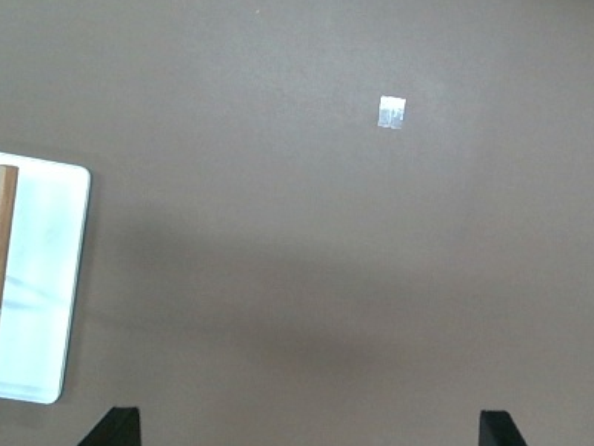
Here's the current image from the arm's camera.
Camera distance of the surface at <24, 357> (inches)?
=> Maybe 23.6 in.
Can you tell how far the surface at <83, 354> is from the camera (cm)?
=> It's 60.5 cm away.
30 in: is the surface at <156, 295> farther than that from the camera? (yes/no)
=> No
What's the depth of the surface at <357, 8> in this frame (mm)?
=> Estimated at 554 mm.
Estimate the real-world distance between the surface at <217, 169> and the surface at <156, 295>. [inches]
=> The distance is about 5.6 in.
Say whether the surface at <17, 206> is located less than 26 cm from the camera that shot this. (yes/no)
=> No
